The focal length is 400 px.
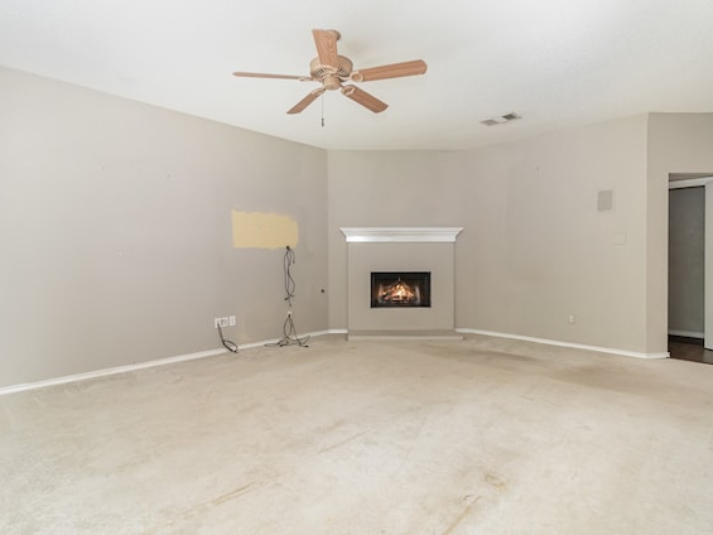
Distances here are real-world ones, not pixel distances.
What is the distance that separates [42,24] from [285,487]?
3342 mm

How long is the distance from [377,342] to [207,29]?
12.8 ft

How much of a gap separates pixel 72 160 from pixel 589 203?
5583mm

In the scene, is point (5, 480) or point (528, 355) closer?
point (5, 480)

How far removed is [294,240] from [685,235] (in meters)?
5.61

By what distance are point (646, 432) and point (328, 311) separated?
4159mm

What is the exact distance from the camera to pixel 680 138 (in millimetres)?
4442

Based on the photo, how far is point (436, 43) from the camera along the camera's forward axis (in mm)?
2962

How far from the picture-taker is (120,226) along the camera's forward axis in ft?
13.2

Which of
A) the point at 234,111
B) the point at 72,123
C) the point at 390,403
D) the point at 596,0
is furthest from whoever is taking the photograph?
the point at 234,111

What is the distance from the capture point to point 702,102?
4106 millimetres

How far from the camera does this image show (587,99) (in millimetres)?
4015

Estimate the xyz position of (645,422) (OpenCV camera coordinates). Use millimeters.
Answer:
(1966, 1052, 2744)

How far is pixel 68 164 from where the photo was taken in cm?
370

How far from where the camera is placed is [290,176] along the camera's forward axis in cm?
553

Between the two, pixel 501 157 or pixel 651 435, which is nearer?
pixel 651 435

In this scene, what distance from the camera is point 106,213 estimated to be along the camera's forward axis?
12.9ft

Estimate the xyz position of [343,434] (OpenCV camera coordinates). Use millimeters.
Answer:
(-79, 1060, 2561)

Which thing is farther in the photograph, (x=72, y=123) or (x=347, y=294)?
(x=347, y=294)

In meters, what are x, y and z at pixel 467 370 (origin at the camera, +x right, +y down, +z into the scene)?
(1.10, 1.02, 4.00)

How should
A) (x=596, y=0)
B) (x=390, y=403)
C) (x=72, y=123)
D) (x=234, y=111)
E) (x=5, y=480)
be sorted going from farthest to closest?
(x=234, y=111) > (x=72, y=123) > (x=390, y=403) > (x=596, y=0) > (x=5, y=480)

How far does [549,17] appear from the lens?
261 cm

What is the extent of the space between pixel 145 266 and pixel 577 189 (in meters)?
5.09
